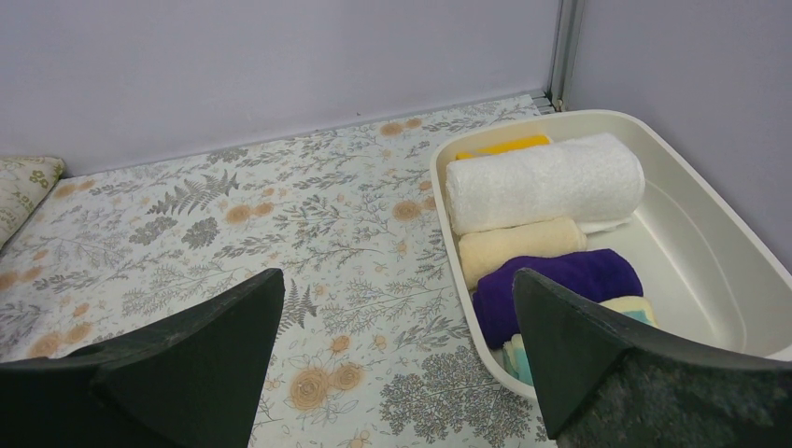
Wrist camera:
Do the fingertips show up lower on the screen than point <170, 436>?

no

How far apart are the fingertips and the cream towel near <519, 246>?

approximately 30.9 cm

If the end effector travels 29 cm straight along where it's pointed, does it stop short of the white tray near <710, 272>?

no

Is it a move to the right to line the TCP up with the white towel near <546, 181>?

yes

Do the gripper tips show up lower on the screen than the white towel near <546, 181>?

yes

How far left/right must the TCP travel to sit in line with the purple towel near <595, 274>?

18.6 cm to the right

